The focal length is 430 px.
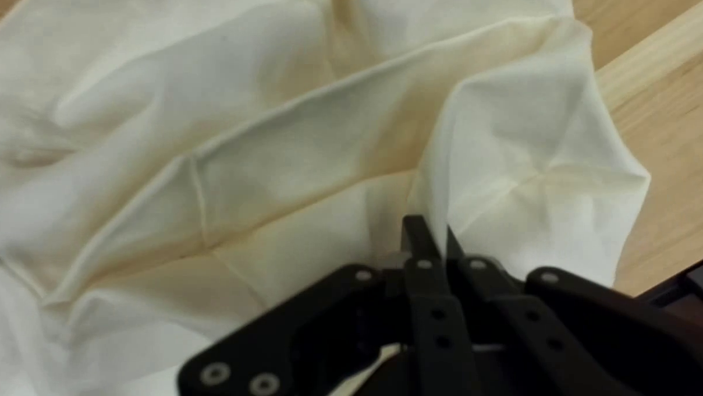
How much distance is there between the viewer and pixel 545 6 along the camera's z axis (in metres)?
0.186

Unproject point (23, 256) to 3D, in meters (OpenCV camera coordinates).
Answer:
(-0.152, 0.027, 0.199)

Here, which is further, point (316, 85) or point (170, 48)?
point (316, 85)

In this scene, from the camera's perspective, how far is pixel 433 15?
0.587ft

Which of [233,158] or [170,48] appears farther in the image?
[233,158]

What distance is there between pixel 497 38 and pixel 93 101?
172 mm

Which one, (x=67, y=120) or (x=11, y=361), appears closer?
(x=67, y=120)

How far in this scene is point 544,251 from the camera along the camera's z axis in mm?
194

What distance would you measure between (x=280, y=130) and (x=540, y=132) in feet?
0.382

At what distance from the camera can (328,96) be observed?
0.607 feet

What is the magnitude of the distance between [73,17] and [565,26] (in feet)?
0.664

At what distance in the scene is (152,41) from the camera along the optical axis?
0.167 m

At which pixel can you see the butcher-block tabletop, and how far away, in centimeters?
(675,152), 24.9 centimeters

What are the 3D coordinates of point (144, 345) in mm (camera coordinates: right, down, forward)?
(-100, 71, 206)

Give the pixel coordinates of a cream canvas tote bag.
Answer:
(280, 181)

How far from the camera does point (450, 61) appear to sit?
185 mm

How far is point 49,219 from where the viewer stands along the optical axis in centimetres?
19.1

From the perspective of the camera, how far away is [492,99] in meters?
0.178

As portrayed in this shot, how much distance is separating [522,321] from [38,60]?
0.629ft
